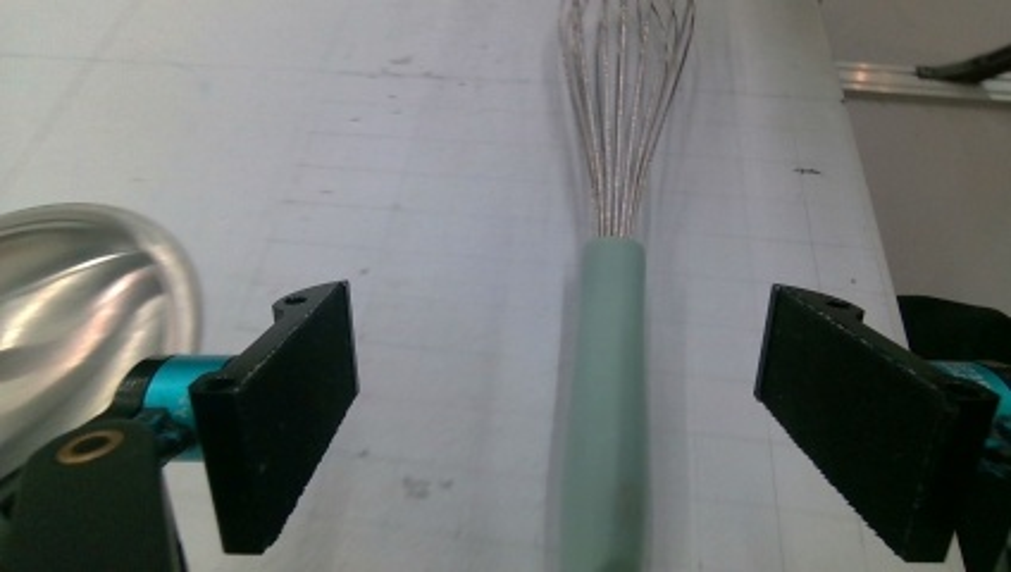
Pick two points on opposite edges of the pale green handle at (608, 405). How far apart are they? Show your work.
Real size: about 2.2 cm
Opposite edges: (571, 405), (644, 405)
Size in the image = 644 - 571 = 73 px
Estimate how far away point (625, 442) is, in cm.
14.8
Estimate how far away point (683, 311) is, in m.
0.190
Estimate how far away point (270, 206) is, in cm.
22.0
